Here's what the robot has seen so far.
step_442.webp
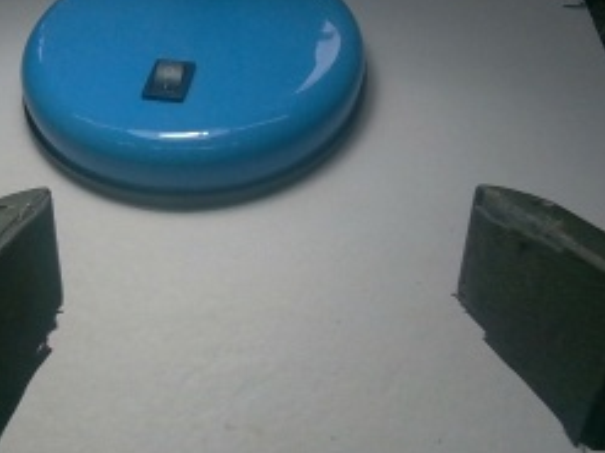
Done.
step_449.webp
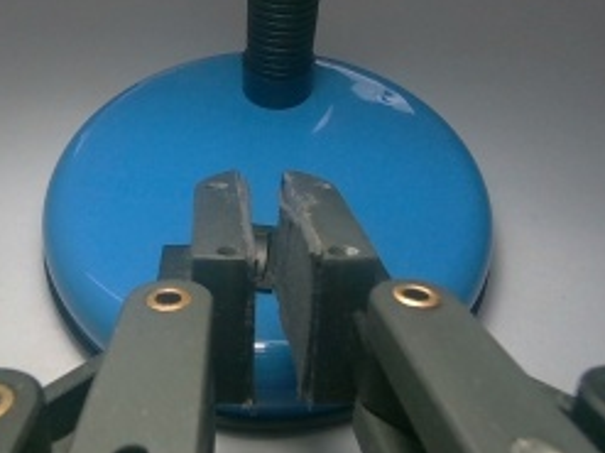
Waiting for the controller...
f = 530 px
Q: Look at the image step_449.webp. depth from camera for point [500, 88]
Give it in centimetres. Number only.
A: 24.4
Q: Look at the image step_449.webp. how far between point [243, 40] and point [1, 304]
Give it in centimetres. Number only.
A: 16.7
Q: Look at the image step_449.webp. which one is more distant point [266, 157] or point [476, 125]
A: point [476, 125]
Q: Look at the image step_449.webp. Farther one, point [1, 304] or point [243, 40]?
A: point [243, 40]
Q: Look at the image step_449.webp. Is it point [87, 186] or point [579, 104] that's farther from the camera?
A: point [579, 104]
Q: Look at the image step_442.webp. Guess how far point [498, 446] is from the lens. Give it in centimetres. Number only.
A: 14.9
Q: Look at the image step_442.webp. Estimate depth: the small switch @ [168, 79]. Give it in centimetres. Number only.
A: 18.6
